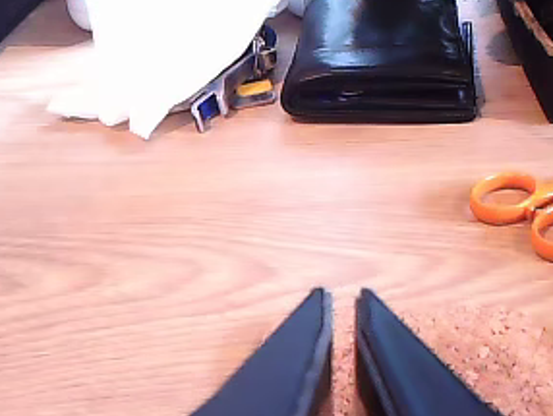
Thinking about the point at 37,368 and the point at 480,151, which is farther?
the point at 480,151

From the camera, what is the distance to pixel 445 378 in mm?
102

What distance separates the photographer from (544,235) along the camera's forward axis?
1.089 ft

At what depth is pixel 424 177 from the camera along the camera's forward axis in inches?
14.78

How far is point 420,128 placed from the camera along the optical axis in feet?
1.337

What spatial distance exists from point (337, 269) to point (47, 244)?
0.120 m

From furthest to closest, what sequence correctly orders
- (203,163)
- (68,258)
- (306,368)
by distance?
1. (203,163)
2. (68,258)
3. (306,368)

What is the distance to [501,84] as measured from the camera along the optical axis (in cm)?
43.4

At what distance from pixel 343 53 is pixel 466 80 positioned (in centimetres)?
6.1

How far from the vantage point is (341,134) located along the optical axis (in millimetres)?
410

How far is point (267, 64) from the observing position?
454 millimetres

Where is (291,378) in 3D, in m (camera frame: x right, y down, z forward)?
(0.002, 0.019, 0.102)

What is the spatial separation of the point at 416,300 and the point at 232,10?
0.618 feet

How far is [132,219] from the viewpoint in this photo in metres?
0.373

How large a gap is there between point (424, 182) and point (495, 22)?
0.165 meters

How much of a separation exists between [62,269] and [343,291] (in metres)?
0.111

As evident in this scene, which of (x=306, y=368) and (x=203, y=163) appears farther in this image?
(x=203, y=163)

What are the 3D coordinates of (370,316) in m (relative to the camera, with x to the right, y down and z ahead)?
(0.013, 0.015, 0.120)

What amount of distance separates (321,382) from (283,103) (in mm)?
323

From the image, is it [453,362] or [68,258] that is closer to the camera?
[453,362]

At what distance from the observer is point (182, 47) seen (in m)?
0.429

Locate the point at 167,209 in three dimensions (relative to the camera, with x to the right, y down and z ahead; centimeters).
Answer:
(-4.6, 0.1, 37.7)

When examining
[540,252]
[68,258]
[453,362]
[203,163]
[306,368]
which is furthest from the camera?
[203,163]
